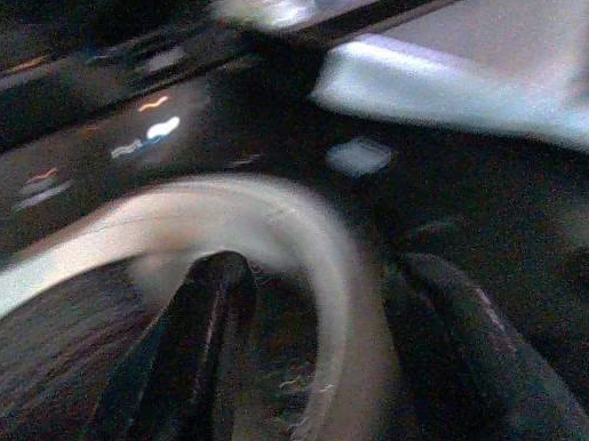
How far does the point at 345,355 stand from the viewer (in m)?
0.289

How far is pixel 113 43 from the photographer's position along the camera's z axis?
0.352 m

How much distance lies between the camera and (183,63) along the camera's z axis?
0.386 m

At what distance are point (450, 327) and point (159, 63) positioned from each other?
0.365 m

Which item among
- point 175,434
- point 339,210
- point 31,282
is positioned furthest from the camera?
point 31,282

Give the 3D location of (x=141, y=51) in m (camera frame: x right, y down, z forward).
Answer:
(-0.121, -0.133, 0.366)

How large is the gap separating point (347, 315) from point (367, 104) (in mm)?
138

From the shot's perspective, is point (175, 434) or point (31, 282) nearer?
point (175, 434)

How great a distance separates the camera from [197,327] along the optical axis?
0.235 ft

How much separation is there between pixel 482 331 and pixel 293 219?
0.318 metres

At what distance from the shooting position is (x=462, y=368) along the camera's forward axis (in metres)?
0.065

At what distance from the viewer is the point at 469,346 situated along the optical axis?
6.6cm

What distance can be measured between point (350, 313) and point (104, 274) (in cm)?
33.2

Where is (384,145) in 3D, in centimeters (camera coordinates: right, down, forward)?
(5.6, -4.6, 29.0)

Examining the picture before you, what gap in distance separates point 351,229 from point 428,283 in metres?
0.249

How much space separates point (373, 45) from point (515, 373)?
24.6cm

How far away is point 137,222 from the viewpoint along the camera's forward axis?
468 millimetres

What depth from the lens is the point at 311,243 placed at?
0.366m

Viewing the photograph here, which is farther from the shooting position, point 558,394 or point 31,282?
point 31,282

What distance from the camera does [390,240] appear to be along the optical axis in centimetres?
28.6

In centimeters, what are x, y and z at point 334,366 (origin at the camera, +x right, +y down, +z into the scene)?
(2.5, 9.2, 29.3)

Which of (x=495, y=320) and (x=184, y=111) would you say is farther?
(x=184, y=111)

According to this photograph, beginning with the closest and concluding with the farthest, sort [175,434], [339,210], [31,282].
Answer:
[175,434] < [339,210] < [31,282]
